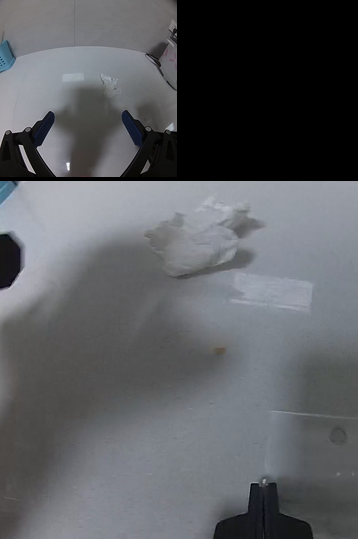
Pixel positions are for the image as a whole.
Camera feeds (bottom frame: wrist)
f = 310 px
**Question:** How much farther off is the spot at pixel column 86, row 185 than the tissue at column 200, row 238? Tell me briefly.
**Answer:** The spot at pixel column 86, row 185 is farther by 141 mm.

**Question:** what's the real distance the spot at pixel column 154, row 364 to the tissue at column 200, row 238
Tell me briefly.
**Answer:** approx 78 mm

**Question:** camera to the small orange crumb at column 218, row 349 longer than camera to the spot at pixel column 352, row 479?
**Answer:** Yes

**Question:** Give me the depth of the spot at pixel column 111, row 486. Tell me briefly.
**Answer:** Close to 139 mm.

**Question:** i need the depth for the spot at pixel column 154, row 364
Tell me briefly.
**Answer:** Estimated at 164 mm.

